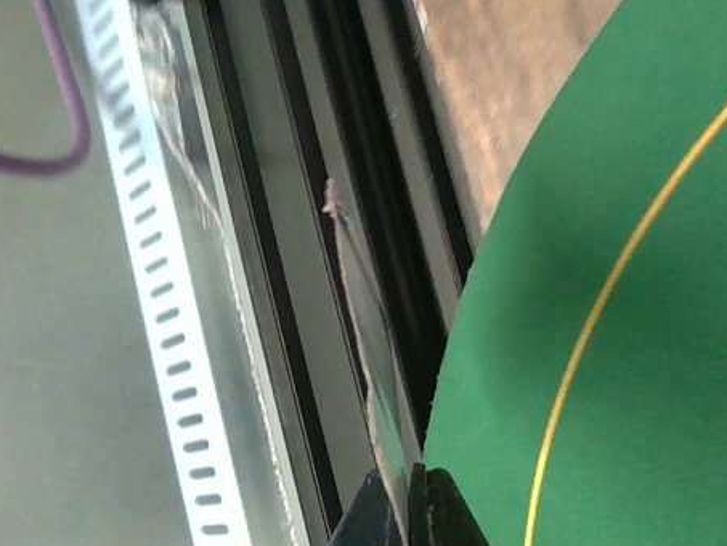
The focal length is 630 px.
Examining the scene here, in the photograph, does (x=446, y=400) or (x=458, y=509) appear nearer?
(x=458, y=509)

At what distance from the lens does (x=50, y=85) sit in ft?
1.038

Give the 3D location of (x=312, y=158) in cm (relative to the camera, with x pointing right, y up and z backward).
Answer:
(-1.7, 3.8, -21.1)

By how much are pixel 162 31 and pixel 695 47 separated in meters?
0.200

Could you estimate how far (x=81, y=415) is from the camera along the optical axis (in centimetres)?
31.7

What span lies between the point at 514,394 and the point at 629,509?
4.0cm

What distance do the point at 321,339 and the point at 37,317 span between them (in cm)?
20.2

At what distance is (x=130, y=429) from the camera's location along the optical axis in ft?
0.948

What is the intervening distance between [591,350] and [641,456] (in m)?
0.028

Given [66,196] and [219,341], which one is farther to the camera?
[66,196]

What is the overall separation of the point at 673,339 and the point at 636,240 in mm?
25

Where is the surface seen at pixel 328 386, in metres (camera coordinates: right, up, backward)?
(-0.012, -0.038, -0.212)

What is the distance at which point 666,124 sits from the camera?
0.140m

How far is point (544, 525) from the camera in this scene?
0.541 feet

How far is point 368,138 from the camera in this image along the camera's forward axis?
0.655ft

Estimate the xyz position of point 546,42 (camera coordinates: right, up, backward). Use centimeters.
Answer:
(4.7, 5.9, -15.9)

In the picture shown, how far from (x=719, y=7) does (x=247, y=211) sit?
0.519 feet

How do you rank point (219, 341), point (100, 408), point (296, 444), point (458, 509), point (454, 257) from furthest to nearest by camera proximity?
point (100, 408) → point (219, 341) → point (296, 444) → point (454, 257) → point (458, 509)

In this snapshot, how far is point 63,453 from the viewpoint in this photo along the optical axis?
33.1 centimetres

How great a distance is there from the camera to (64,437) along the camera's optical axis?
1.078 ft

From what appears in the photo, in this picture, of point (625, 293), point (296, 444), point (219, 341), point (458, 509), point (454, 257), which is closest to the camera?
point (458, 509)

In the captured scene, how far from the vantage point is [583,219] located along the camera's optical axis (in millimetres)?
154
